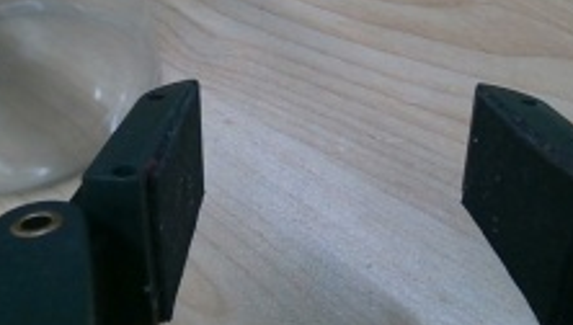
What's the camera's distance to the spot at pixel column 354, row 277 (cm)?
13 centimeters
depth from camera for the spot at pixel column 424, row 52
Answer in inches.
7 inches
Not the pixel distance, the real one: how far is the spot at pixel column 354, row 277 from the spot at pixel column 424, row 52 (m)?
0.08 meters
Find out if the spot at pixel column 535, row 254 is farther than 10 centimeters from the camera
no
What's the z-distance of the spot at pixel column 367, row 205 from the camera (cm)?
14 centimeters
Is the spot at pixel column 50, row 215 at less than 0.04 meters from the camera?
no
